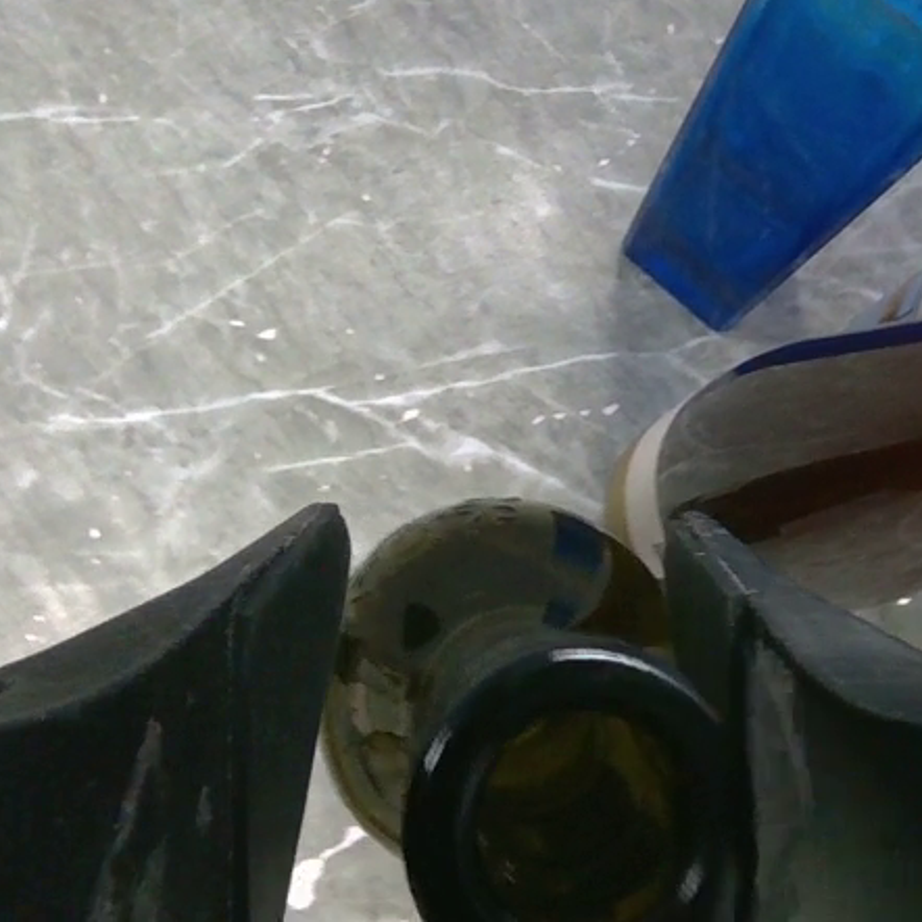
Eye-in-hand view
Is the wine bottle @ <904, 447> within a 20 centimetres straight-line reach from the fingertips of the gripper? Reply YES or NO. Answer: YES
which way should the gripper go, right or left, to give the blue bottle @ <904, 9> more room? Answer: left
Regarding the picture, is the wine bottle @ <904, 447> down or up from the blue bottle @ <904, 9>? Answer: down
